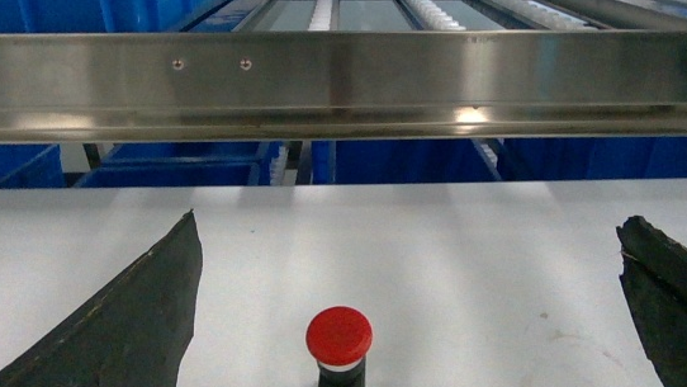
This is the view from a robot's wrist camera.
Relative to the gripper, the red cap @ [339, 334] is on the left.
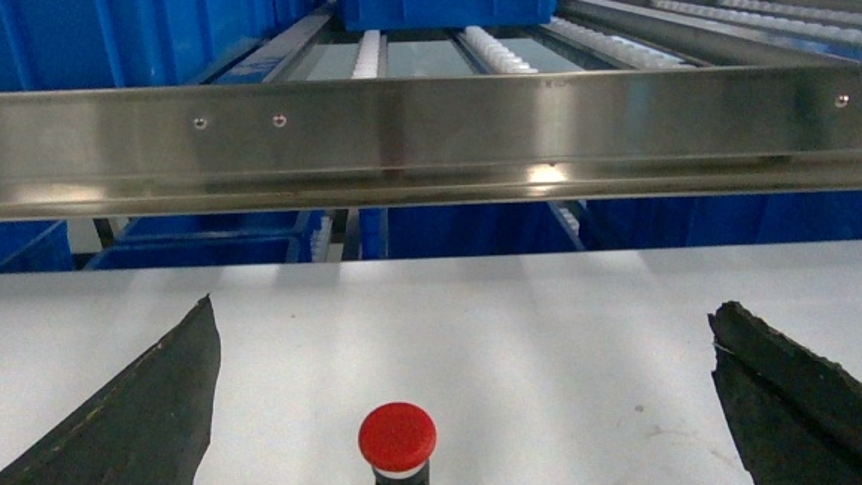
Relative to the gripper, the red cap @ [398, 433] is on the left.
